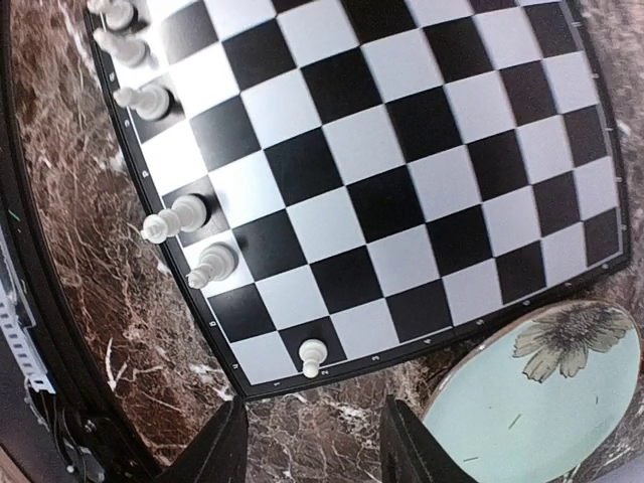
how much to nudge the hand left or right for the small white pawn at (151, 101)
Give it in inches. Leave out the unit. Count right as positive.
-3.3
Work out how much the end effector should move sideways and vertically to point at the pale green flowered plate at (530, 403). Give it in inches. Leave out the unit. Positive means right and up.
(6.4, -4.3)
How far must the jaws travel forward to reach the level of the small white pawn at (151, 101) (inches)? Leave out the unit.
4.2
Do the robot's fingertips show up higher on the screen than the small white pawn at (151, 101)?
no
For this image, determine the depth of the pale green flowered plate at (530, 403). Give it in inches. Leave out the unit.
8.0
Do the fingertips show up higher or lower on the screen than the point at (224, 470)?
higher
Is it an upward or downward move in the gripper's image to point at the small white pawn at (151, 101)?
up
